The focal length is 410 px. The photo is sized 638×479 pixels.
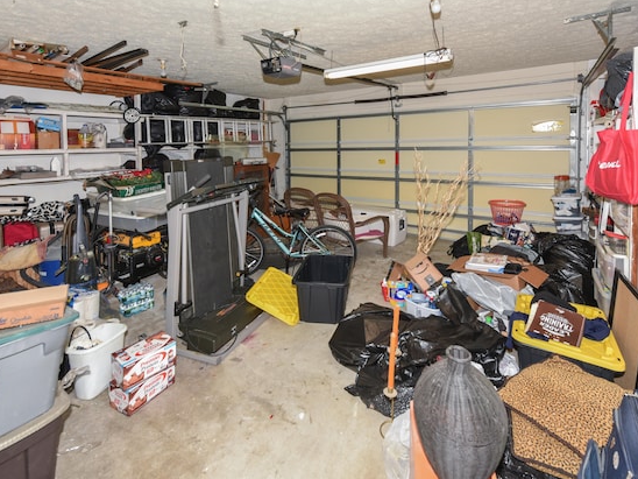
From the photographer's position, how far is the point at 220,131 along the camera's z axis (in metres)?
6.53

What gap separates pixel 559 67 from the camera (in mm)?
5376

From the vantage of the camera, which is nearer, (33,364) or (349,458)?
(33,364)

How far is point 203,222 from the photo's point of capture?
306 cm

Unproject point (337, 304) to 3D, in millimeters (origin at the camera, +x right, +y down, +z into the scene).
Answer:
(147, 541, 3385)

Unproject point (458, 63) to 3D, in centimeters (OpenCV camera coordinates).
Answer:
(171, -217, 511)

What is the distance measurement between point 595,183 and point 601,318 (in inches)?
31.9

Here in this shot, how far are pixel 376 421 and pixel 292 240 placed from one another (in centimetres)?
255

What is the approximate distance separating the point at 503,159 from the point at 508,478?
5264 mm

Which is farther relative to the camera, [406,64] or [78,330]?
[406,64]

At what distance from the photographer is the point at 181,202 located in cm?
273

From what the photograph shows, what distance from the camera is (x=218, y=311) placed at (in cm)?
317

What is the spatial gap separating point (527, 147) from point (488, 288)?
3.49 m

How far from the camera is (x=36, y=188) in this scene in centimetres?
482

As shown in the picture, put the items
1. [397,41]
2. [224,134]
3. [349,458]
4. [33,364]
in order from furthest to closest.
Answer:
[224,134] > [397,41] > [349,458] > [33,364]

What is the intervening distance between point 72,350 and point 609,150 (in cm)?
321

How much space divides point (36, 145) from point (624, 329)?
18.1ft

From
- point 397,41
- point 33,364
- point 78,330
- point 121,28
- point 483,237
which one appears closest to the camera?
point 33,364

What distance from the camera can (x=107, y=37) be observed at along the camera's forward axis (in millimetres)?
3534

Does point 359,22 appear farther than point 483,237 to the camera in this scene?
No

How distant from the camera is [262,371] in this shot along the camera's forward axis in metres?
2.71

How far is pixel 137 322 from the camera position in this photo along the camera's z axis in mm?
3456

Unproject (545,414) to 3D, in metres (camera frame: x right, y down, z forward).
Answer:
(0.91, 0.71, 1.67)
